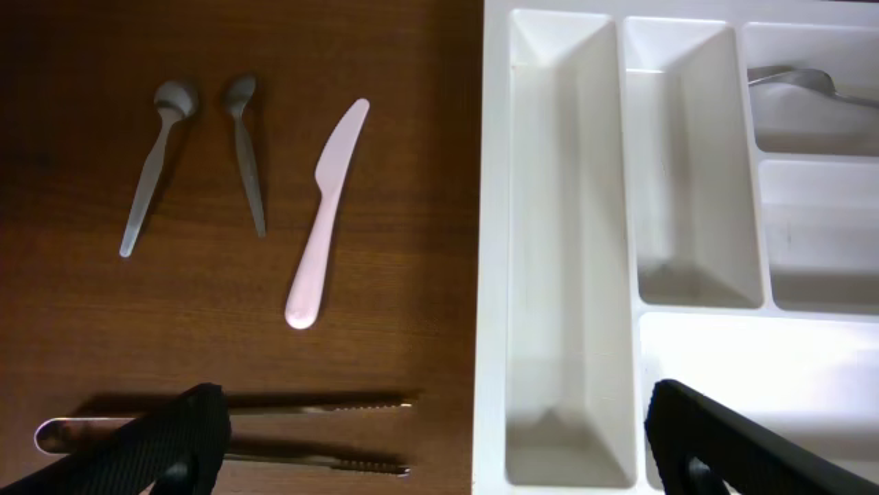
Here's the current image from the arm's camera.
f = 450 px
1. What's the vertical misalignment between the gripper heading and the large shiny steel spoon @ <175, 101>, seen in the wrist cam (m)? Use a full sentence.
To line the gripper up with the large shiny steel spoon @ <175, 101> in its own frame, it must move 0.027 metres up.
2. Camera distance of the pale pink plastic knife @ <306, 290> (m)? Use a full sentence.
From the viewpoint of this photo, the pale pink plastic knife is 0.301 metres away.
3. What's the approach distance from the fingertips to the large shiny steel spoon @ <175, 101> (m)? Use a full sentence.
Projected onto the approach axis, the distance from the fingertips to the large shiny steel spoon @ <175, 101> comes to 0.268 metres.
4. Should you shift left or right to be lined up with the large shiny steel spoon @ <175, 101>? Use a full sentence.
Relative to the gripper, the large shiny steel spoon @ <175, 101> is on the left.
5. left or right to line up w/ the pale pink plastic knife? Use a full sentence.
Aligning the TCP with the pale pink plastic knife requires a shift to the left.
